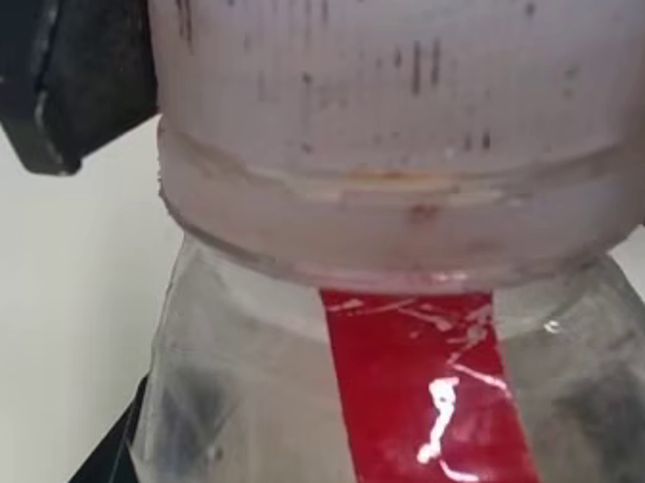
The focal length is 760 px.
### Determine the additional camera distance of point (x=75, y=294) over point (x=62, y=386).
0.044 meters

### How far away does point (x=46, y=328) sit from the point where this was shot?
0.292 meters

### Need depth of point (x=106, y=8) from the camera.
0.057 meters

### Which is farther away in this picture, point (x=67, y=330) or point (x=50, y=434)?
Point (x=67, y=330)

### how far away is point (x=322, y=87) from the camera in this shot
0.051 meters

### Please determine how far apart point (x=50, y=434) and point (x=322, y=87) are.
0.230 meters

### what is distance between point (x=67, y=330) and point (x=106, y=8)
0.254 meters

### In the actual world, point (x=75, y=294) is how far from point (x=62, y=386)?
0.054 meters

